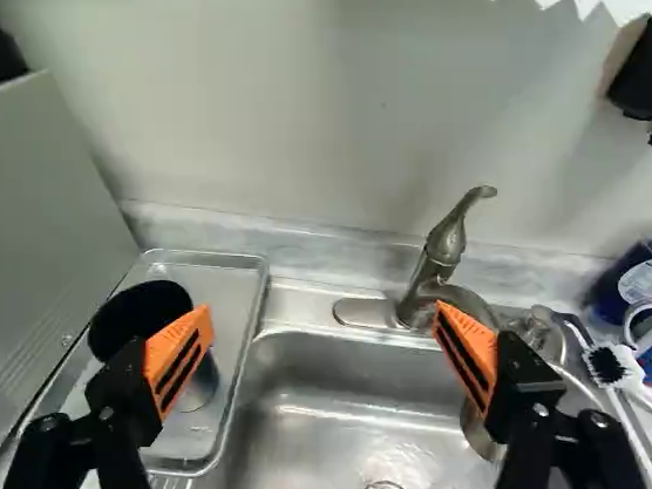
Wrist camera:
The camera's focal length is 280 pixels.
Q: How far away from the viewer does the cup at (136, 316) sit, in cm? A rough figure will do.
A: 29 centimeters
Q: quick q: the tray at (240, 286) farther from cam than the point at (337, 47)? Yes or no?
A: Yes
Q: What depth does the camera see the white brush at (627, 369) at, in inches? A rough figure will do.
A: 15 inches
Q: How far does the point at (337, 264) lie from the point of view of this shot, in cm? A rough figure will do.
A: 52 centimeters
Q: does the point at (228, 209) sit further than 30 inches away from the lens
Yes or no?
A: No
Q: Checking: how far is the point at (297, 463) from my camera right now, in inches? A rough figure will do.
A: 19 inches
